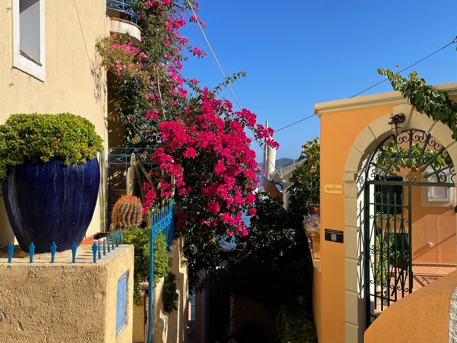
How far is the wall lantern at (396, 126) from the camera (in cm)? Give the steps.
Opposite edges: (402, 113), (395, 136)
Actual span ~ 35.1 cm
Apparent span = sqrt((402 - 395)**2 + (136 - 113)**2) = 24 px
Focal length ~ 320 px
Distance = focal length * actual span / apparent span = 320 * 35.1 / 24 = 468.0 cm
